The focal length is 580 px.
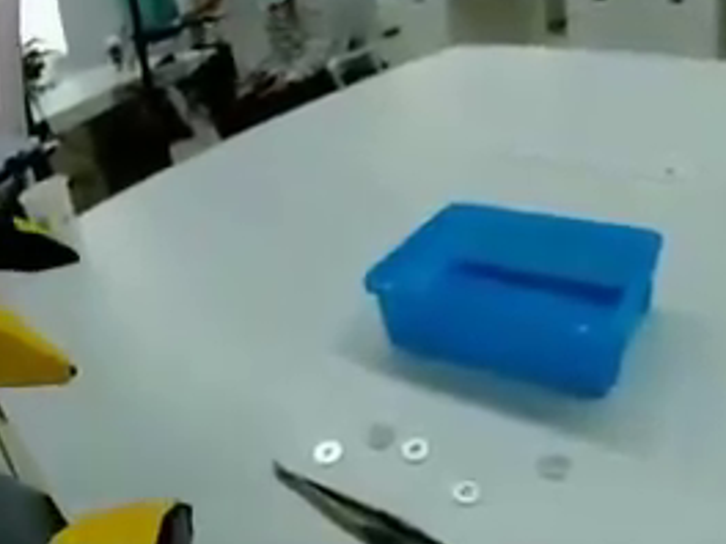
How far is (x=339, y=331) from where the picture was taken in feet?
1.390

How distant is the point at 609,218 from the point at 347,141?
1.363ft

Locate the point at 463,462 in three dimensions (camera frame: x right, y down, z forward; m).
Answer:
(0.050, 0.103, 0.297)

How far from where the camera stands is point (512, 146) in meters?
0.662

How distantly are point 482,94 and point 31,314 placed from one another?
714mm

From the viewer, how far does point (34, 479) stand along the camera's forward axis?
34.6cm

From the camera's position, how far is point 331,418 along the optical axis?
349mm

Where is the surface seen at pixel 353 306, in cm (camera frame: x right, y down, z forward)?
(-0.8, 2.6, 44.5)

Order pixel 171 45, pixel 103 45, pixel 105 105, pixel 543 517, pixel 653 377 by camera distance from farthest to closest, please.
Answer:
pixel 103 45 > pixel 171 45 > pixel 105 105 > pixel 653 377 > pixel 543 517

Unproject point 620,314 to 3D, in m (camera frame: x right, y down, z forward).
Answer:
(0.136, 0.024, 0.289)

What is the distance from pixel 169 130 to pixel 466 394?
7.526 ft

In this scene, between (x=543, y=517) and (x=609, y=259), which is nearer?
(x=543, y=517)

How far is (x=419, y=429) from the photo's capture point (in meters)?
0.325

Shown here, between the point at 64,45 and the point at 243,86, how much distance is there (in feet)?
8.162

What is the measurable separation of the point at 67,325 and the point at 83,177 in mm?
2589

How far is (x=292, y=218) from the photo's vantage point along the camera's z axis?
1.994 ft

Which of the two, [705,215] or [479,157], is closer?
[705,215]

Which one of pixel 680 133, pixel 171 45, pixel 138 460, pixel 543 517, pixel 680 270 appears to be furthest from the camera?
pixel 171 45

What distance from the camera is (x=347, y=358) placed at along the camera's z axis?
1.293 ft

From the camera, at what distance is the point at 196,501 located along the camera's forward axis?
311 millimetres

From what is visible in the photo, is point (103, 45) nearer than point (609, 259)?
No

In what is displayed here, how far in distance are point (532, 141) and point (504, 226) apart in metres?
0.291

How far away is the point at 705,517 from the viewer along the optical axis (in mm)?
224
